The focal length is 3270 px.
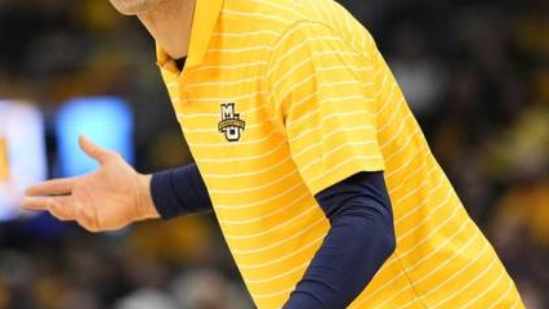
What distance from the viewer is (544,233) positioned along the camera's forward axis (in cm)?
2065

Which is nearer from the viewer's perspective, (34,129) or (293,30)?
(293,30)

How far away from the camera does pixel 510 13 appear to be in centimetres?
2629

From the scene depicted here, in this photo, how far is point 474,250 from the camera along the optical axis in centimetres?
641

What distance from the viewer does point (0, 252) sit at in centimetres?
2539

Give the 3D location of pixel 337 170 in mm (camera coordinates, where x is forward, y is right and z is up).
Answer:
(5751, 110, -28)

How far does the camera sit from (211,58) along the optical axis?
625 centimetres

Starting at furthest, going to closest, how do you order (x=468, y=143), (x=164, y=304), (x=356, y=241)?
(x=468, y=143) → (x=164, y=304) → (x=356, y=241)

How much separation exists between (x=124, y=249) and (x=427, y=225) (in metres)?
18.3

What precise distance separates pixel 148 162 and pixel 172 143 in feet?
0.80

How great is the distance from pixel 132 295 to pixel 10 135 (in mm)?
2897

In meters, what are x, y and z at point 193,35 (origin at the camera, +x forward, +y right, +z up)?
(6.25, -0.15, 0.23)

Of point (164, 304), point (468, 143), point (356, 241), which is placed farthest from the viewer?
point (468, 143)

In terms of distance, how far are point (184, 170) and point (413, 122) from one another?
3.97 ft

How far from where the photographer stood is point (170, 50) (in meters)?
6.48

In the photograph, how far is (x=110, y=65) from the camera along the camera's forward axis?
26866 millimetres

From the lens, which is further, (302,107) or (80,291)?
(80,291)

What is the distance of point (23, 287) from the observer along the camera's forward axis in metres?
23.3

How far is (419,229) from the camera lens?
6.28 metres

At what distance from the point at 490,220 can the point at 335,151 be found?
15.0 metres

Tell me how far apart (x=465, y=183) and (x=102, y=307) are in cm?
272

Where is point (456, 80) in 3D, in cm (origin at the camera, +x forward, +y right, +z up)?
(2445, 136, 55)
